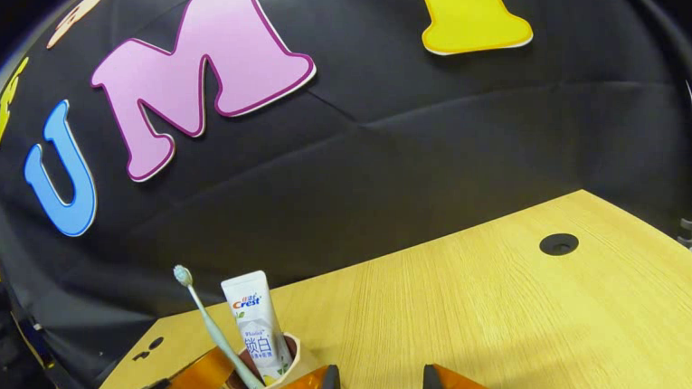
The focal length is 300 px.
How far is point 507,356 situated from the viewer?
18.4 centimetres

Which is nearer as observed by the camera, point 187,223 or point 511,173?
point 511,173

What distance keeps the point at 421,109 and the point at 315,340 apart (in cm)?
39.5

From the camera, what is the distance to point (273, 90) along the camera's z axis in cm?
39.6

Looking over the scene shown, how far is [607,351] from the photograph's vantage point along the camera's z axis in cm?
12.5

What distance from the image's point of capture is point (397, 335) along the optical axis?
0.941ft

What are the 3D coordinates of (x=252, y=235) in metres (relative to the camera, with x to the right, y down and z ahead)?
(-0.176, 0.083, 0.523)

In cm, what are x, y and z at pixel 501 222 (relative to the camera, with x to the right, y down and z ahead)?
(26.0, 4.7, 43.7)

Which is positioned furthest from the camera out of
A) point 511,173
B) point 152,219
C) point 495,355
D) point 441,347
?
point 152,219

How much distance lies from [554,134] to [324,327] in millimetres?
494

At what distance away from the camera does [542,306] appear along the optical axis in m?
0.22

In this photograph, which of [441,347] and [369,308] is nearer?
[441,347]

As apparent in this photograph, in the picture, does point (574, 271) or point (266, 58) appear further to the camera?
point (266, 58)

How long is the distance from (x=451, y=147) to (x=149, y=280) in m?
0.79

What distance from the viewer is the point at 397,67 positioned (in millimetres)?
373

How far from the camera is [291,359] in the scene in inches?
7.86

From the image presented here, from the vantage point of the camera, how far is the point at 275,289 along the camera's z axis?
590mm

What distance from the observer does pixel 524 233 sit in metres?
0.37

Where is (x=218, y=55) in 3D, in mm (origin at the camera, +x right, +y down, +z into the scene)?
(-199, -251, 374)

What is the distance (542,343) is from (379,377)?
0.530ft

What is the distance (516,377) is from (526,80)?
437 mm

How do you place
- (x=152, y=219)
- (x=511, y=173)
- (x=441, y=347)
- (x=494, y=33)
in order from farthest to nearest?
1. (x=152, y=219)
2. (x=511, y=173)
3. (x=494, y=33)
4. (x=441, y=347)

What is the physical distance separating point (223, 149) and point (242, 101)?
0.09 meters
